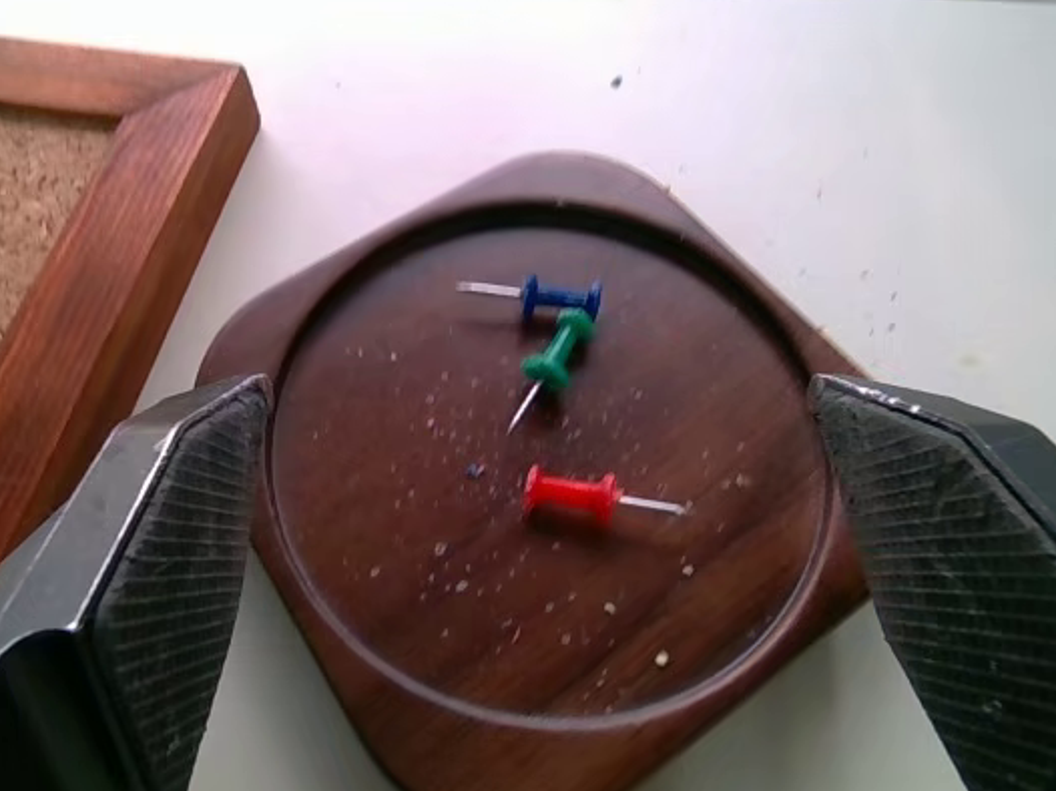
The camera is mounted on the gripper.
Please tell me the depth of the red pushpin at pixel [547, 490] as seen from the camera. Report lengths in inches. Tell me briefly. Close to 4.6 in.
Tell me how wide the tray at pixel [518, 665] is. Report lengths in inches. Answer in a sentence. I'd say 3.7 in.
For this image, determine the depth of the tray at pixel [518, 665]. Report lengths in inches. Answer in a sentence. The camera is 4.2 in from the tray at pixel [518, 665].
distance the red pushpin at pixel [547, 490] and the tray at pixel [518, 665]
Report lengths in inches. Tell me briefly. Looks like 1.0 in.
